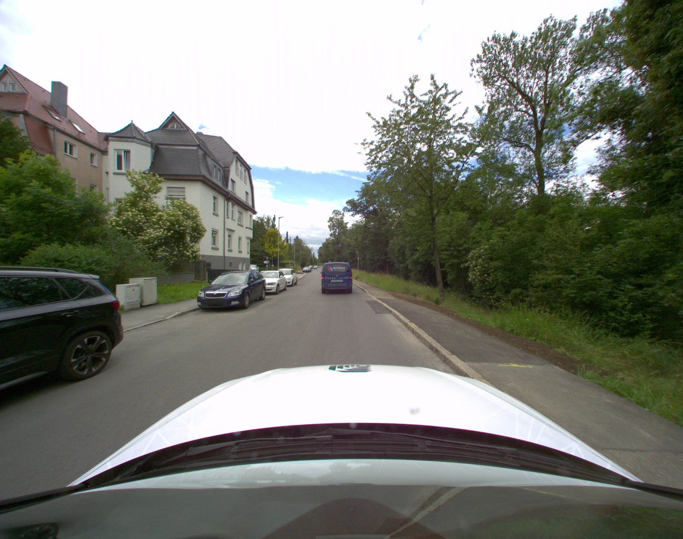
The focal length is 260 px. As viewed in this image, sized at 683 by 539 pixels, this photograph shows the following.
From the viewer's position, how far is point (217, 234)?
85.0ft

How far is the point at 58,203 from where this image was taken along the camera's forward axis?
33.5 feet

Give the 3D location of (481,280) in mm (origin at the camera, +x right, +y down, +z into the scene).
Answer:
(9002, 834, 17074)

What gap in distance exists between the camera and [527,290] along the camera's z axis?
586 inches

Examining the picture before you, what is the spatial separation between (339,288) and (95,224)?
38.1ft

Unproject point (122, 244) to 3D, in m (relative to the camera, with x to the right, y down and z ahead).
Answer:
(-10.14, -1.03, 11.56)

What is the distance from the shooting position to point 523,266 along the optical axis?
50.5 feet

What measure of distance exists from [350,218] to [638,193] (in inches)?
1750

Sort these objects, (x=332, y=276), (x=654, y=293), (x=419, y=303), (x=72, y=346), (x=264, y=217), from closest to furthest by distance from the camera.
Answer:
1. (x=72, y=346)
2. (x=654, y=293)
3. (x=419, y=303)
4. (x=332, y=276)
5. (x=264, y=217)

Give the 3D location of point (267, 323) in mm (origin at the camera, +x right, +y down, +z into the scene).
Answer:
(-2189, 1523, 7128)

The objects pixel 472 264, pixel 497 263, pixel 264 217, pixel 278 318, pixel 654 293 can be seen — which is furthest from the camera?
pixel 264 217

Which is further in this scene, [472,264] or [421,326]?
[472,264]

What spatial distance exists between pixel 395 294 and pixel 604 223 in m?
10.3

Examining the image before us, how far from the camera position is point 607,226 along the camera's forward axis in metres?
12.0

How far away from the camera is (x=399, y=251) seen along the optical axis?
37949 millimetres

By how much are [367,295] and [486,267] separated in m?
9.01

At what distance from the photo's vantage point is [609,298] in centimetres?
1094

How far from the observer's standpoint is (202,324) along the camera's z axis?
6991mm

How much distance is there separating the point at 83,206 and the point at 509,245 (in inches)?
853

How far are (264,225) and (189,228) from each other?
38.1m

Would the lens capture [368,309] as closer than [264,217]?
Yes

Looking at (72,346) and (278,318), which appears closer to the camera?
(72,346)

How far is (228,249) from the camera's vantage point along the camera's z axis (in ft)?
92.9
